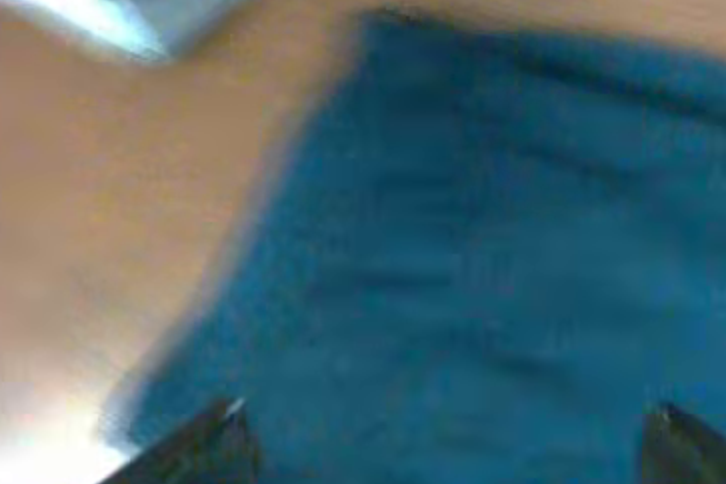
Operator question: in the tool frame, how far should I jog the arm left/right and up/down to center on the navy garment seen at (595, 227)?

53 millimetres right, 36 millimetres down.

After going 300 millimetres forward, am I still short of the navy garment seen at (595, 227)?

No.

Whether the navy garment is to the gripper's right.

Yes.

